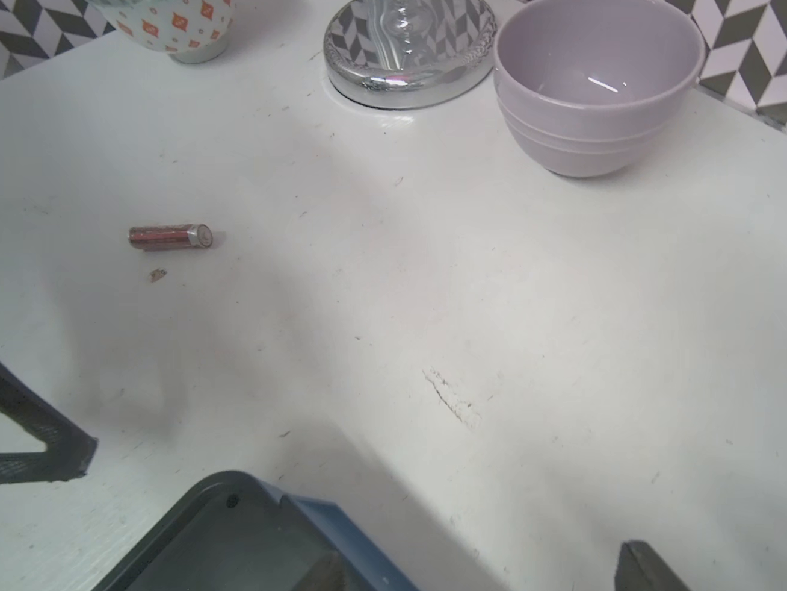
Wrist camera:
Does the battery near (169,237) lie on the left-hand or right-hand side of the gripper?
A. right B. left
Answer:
B
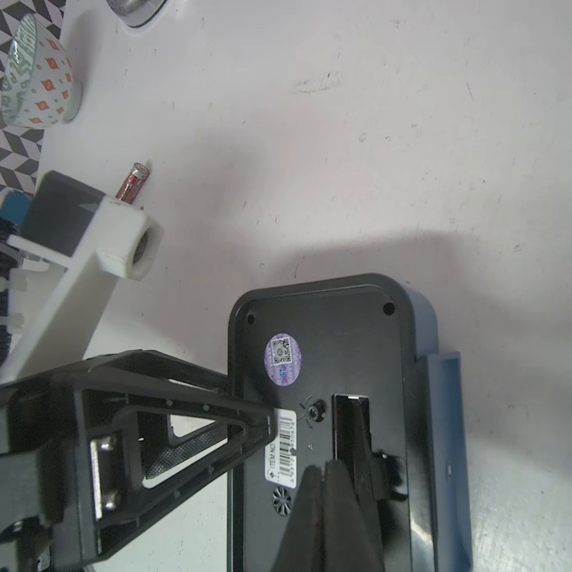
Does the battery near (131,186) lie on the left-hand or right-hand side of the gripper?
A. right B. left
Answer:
B
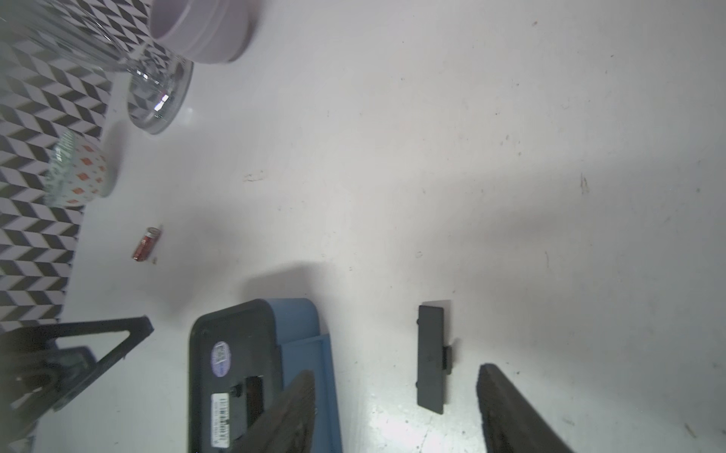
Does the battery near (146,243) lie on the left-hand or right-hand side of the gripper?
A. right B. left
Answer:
B
